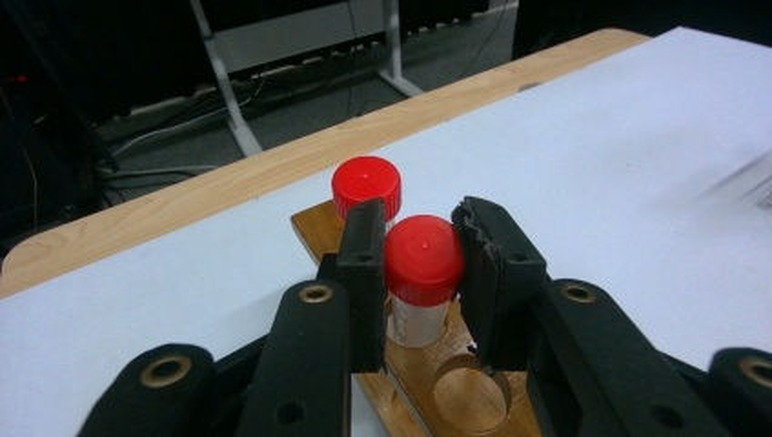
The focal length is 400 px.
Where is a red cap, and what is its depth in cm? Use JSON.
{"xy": [425, 257], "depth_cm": 8.8}
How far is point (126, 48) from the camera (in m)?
1.693
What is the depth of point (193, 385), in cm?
5.4
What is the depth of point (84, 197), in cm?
127.2
